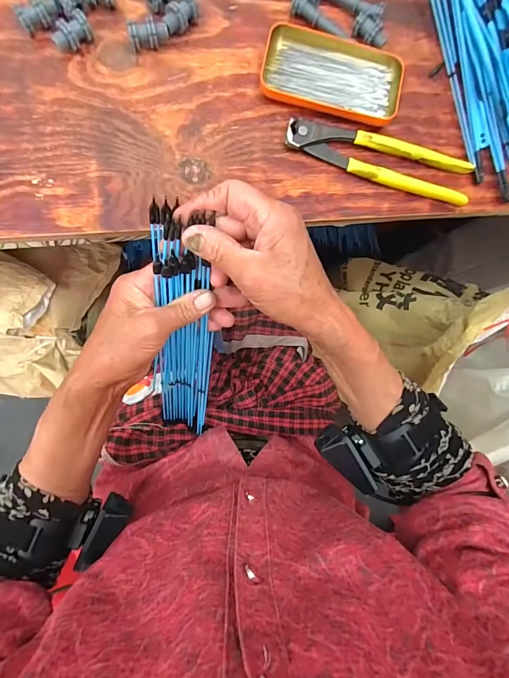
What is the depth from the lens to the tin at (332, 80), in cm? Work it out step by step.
Edge pixels: (263, 58), (400, 93)
Physical size across the view ≈ 14.7 cm
Apparent size = √((400 − 263)² + (93 − 58)²) = 141 px
Focal length ≈ 360 px
Distance = focal length × physical size / apparent size = 360 × 14.7 / 141 = 37.5 cm
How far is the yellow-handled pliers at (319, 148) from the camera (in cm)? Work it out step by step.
Edge pixels: (287, 125), (468, 198)
Physical size across the view ≈ 20.5 cm
Apparent size = √((468 − 287)² + (198 − 125)²) = 195 px
Distance = focal length × physical size / apparent size = 360 × 20.5 / 195 = 37.8 cm
